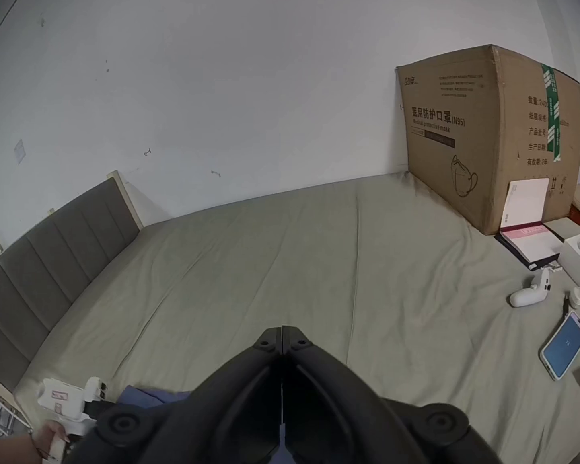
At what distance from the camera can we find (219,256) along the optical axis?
0.69 meters

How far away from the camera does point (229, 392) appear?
0.06m

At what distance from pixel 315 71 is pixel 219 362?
1.05m

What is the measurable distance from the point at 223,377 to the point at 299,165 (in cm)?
102.9

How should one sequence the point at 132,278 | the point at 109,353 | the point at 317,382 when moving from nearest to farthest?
the point at 317,382, the point at 109,353, the point at 132,278

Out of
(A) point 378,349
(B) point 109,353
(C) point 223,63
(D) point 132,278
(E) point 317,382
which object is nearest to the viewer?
(E) point 317,382

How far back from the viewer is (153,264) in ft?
2.42

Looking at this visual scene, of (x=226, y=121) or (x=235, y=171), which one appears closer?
(x=226, y=121)

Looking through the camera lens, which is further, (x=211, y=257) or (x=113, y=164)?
(x=113, y=164)

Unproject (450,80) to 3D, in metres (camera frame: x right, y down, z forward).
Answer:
(0.481, -0.448, 0.468)

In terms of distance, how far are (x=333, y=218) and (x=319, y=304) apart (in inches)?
14.29

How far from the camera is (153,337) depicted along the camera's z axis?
0.43 metres

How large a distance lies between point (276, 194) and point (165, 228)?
0.59 meters

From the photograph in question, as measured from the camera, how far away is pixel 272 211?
2.951 feet

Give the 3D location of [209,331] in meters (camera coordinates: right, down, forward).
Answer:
(-0.168, 0.210, 0.432)

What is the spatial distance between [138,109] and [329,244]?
1110 mm

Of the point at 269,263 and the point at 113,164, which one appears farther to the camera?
the point at 113,164

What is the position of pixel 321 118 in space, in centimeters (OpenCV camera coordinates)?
(14.0, -49.9, 91.7)

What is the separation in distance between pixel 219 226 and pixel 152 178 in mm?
547

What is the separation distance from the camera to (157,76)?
796 mm

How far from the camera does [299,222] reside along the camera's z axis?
77.2 centimetres

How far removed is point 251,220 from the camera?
865 mm

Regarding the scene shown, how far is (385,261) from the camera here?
50.7 cm
